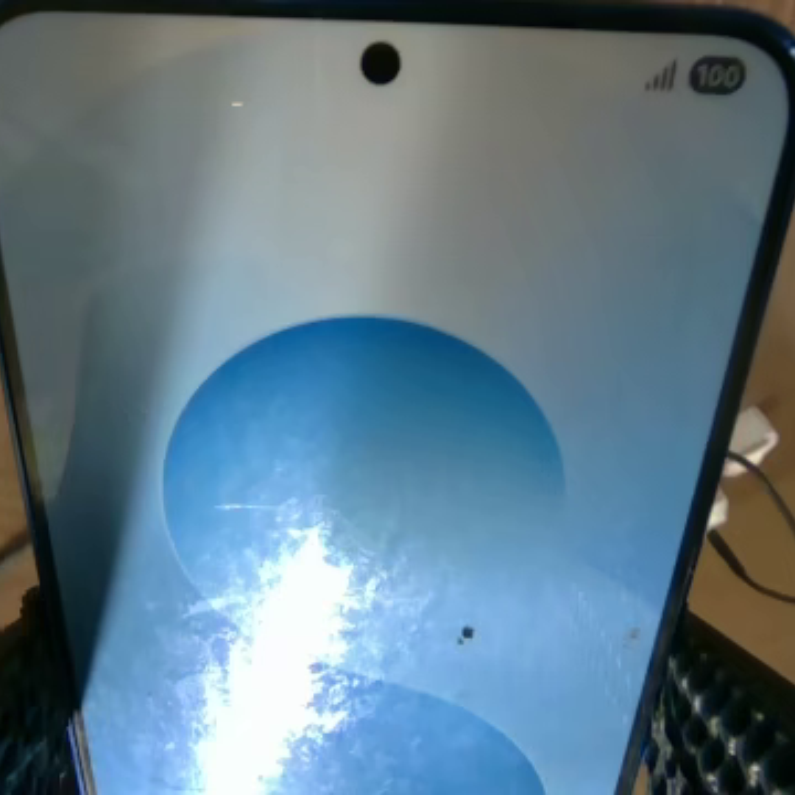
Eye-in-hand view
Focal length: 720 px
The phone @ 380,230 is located 56 mm from the end effector's fingertips.
